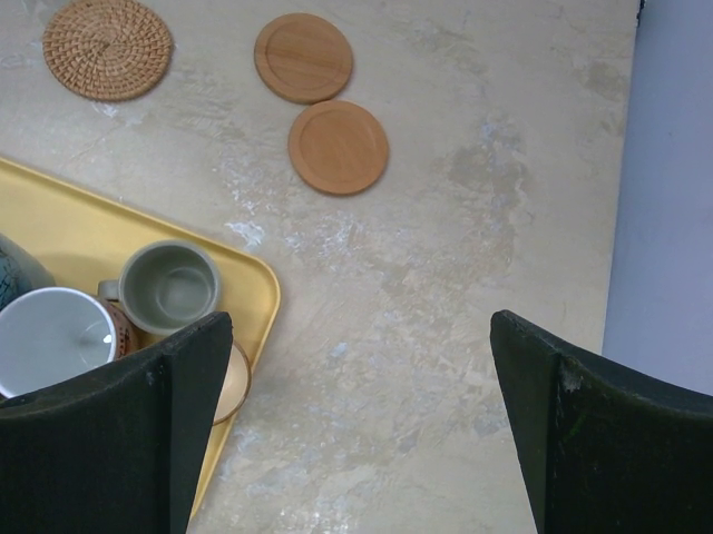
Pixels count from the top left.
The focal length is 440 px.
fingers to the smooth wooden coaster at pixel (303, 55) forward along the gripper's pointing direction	12.9 in.
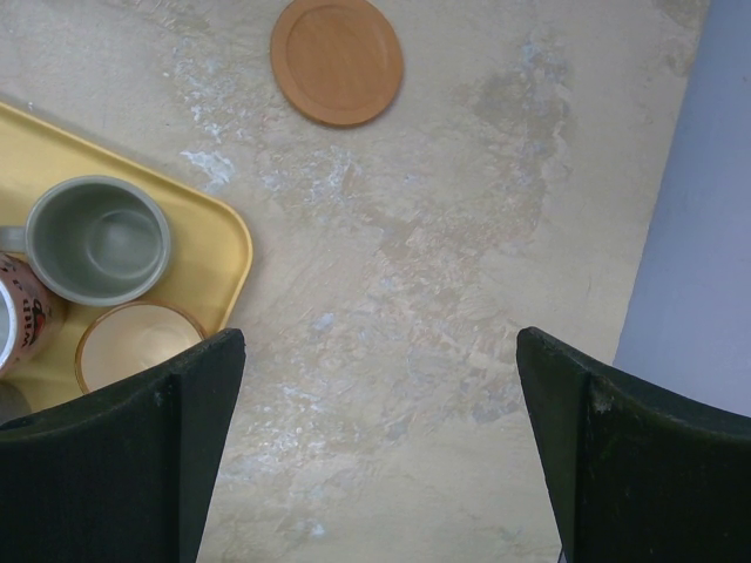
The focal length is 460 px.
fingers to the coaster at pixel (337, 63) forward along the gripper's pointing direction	9.1 in.
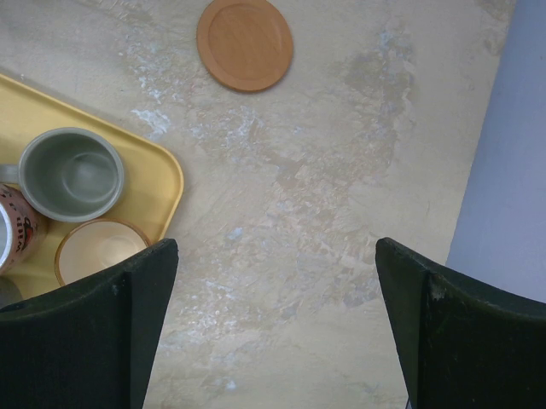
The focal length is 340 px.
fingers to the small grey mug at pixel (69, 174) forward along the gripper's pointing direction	4.3 in.
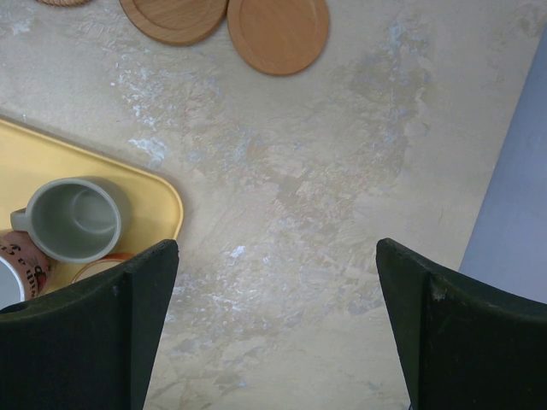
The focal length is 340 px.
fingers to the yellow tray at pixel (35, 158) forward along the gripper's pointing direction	5.2 in.
